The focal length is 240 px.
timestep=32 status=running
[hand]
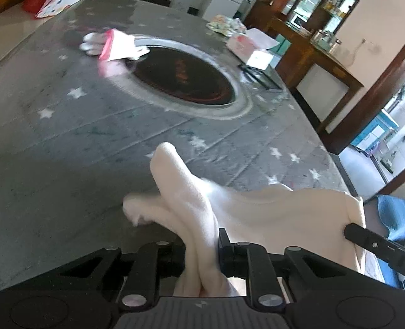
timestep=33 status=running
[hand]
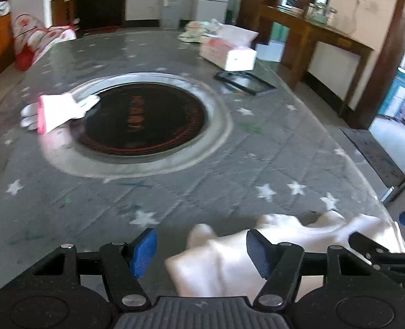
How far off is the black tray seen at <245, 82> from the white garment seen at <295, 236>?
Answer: Approximately 381 millimetres.
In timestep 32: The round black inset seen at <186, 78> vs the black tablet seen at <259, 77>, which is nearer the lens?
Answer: That would be the round black inset.
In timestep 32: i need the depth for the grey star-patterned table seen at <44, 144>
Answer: Roughly 206 millimetres from the viewpoint.
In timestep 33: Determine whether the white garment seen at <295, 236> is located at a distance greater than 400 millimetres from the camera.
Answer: Nope.
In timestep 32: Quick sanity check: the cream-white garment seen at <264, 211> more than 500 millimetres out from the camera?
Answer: Nope.
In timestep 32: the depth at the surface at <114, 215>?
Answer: Roughly 195 millimetres from the viewpoint.
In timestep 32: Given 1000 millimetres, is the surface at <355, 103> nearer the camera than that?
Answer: Nope.
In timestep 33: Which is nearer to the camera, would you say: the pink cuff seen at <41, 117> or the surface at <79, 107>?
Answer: The pink cuff seen at <41, 117> is closer to the camera.
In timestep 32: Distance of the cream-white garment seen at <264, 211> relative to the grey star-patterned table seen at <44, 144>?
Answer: Somewhere around 233 millimetres.
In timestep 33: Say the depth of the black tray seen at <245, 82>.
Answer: I'd estimate 489 millimetres.
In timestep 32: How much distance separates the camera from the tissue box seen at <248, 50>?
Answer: 598 millimetres.
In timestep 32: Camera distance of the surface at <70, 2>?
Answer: Depth: 1846 millimetres.
